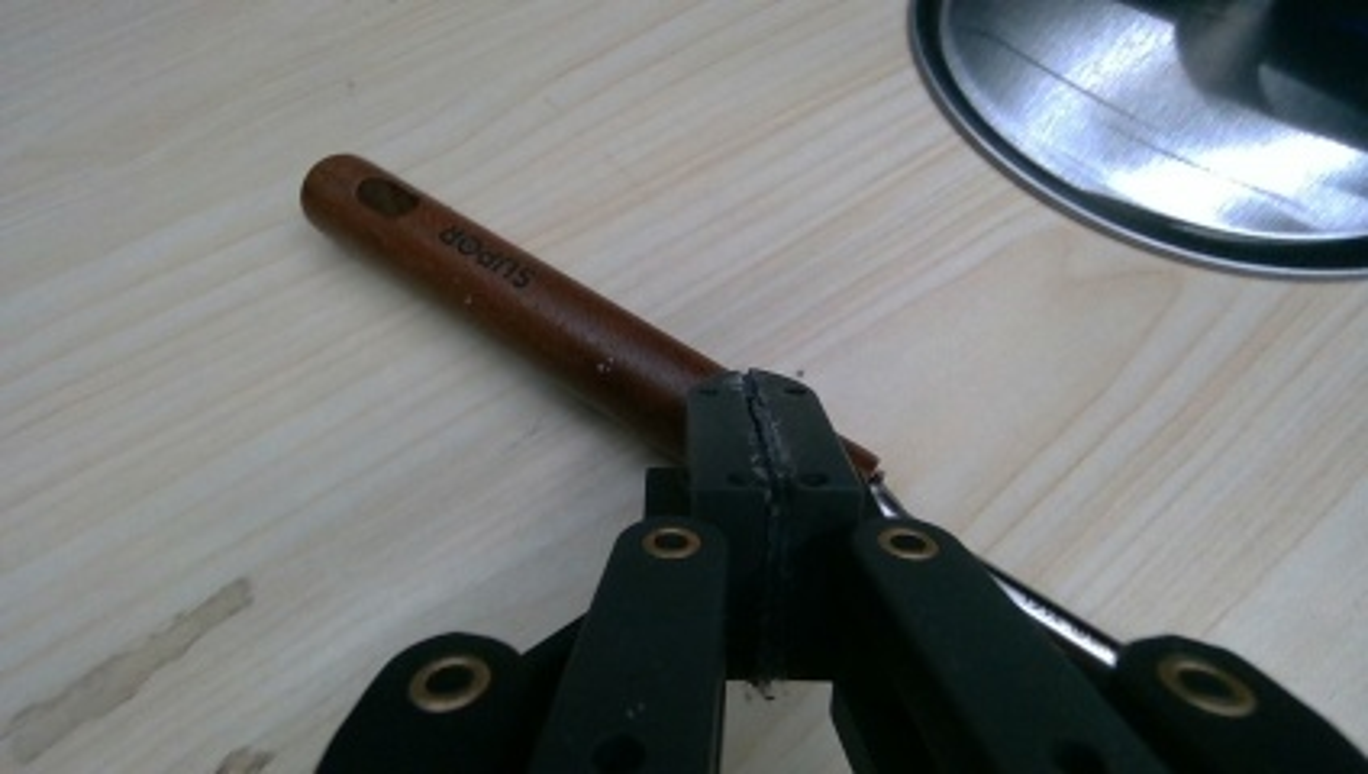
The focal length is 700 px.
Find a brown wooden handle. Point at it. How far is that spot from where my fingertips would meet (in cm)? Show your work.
Where the fingertips would meet: at (744, 433), depth ≈ 11.4 cm
Brown wooden handle: at (630, 369), depth ≈ 10.4 cm
Ahead = object depth - fingertip depth = 10.4 - 11.4 = -1.0 cm
Right of the fingertips ≈ -1.8 cm
Down from the fingertips ≈ -1.0 cm
Total distance = sqrt(ahead^2 + right^2 + down^2) = sqrt((-1.0)^2 + (-1.8)^2 + (-1.0)^2) = 2.3 cm
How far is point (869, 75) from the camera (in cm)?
17.8
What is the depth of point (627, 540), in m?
0.072
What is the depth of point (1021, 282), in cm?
14.9
